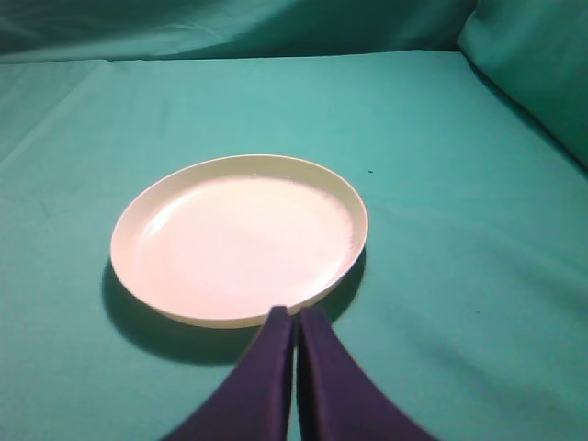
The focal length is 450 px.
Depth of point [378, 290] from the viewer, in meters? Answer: About 0.307 meters.
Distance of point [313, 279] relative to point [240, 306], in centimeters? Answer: About 5.3 centimeters.
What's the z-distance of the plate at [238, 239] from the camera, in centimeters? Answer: About 35.1 centimeters.
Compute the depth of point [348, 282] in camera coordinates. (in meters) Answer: About 0.314 meters.
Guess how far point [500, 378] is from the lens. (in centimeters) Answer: About 25.3 centimeters.
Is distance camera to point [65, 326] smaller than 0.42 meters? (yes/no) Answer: Yes.
